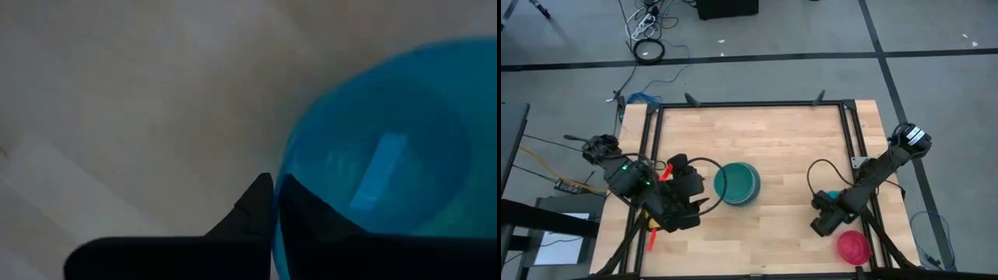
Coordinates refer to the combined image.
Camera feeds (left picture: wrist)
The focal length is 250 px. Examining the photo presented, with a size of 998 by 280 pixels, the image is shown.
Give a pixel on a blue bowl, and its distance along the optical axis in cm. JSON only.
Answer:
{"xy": [381, 156], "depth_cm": 12.3}

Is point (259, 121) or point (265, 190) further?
point (259, 121)

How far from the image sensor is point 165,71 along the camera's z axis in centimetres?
11.8

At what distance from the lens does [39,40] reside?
0.382 feet

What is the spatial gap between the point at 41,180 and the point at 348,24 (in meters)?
0.180

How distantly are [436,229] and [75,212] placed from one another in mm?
203

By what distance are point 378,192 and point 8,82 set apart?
19.4 cm

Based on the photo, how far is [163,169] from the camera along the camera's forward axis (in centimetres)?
13.6

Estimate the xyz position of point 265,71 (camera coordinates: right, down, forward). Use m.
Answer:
(0.007, -0.032, 0.115)

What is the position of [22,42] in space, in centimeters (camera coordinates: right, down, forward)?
(-10.7, -4.6, 11.7)

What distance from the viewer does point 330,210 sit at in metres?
0.072

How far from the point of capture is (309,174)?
0.128m

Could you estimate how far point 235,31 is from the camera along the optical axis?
11.1 centimetres

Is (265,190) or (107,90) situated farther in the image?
(107,90)

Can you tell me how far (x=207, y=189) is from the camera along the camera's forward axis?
0.453 ft

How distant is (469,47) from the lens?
0.353 feet

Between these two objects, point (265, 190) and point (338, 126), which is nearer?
point (265, 190)
